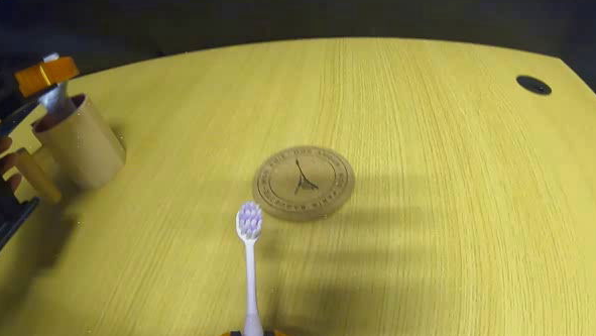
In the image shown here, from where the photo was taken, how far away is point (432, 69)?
1.384 ft

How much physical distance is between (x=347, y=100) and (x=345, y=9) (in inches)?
7.79

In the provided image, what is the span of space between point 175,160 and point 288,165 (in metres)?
0.13

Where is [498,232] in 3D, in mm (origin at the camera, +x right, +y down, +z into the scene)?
(169, 54, 225)

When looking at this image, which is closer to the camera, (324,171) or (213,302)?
(213,302)

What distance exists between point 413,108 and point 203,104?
269 mm

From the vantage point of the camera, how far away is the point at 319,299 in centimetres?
20.7

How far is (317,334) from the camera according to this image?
187mm

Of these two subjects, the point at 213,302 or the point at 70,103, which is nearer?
the point at 213,302

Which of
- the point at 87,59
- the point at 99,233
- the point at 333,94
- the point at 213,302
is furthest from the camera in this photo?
the point at 87,59

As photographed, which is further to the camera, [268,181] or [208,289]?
[268,181]

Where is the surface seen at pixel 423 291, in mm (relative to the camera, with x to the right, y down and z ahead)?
(92, 94, 201)

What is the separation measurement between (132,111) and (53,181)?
0.556 feet

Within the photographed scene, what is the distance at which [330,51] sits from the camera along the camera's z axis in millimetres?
487

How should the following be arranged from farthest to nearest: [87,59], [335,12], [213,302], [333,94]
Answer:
[87,59], [335,12], [333,94], [213,302]

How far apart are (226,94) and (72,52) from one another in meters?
0.41

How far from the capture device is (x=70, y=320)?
0.20 meters

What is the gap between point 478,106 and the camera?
0.35 meters

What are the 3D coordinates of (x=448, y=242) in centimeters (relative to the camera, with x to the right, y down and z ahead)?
(11.9, 6.1, 22.6)

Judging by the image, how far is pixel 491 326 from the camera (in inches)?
6.70

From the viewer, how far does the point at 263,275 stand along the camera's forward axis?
8.83 inches

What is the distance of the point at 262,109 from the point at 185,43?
279 mm

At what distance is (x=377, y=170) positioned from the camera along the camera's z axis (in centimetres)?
29.2
